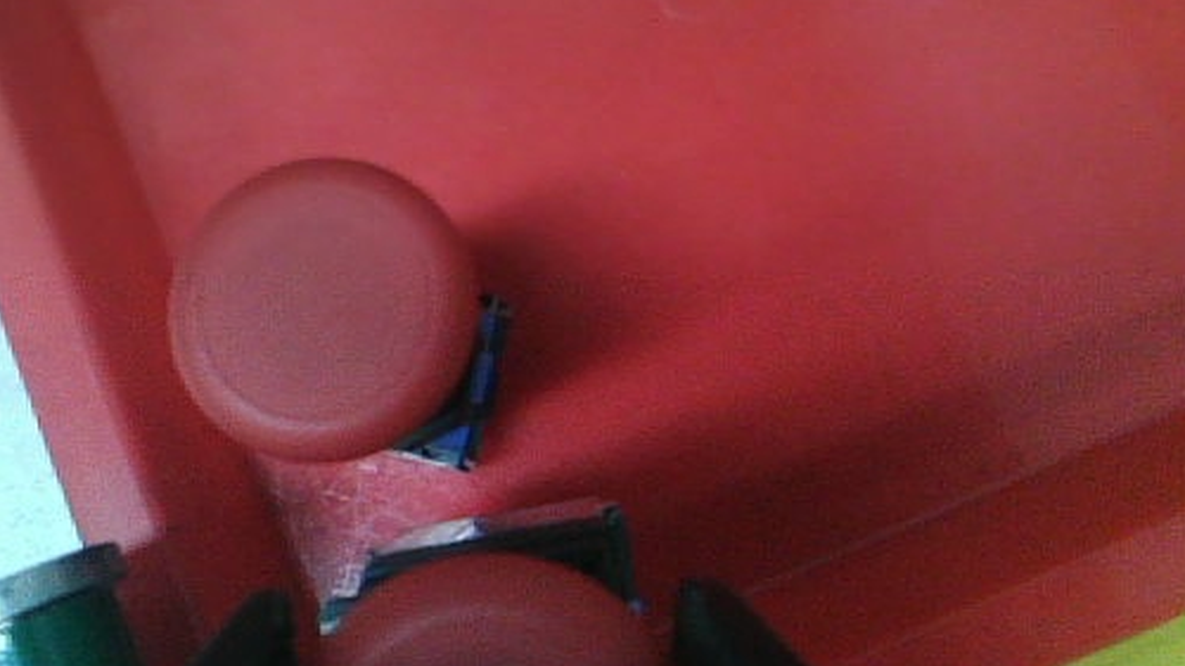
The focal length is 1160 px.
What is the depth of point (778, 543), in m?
0.196
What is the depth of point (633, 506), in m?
0.199
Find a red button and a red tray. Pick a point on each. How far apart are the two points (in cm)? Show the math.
Red button: pixel (323, 287), depth ≈ 13.4 cm
Red tray: pixel (833, 138), depth ≈ 20.8 cm
Difference in the image plane ≈ 8.6 cm
Depth difference = 20.8 − 13.4 = 7.4 cm
Straight-line distance = √(difference in the image plane² + depth difference²) = √(8.6² + 7.4²) = 11.3 cm
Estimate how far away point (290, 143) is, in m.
0.214
